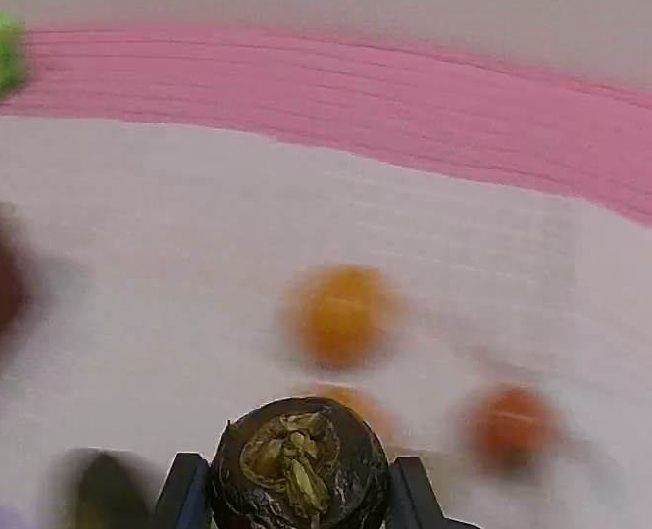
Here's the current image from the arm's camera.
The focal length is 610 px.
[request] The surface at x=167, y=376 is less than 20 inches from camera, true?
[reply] Yes.
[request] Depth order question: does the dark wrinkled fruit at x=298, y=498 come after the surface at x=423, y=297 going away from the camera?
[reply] No.
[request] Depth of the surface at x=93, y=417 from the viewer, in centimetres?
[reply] 21.6 centimetres.
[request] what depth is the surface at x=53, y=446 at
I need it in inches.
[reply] 8.1 inches.
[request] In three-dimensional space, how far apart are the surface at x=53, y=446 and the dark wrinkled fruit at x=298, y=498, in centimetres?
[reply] 14.5 centimetres.
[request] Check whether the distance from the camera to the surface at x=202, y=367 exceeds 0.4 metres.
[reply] No.
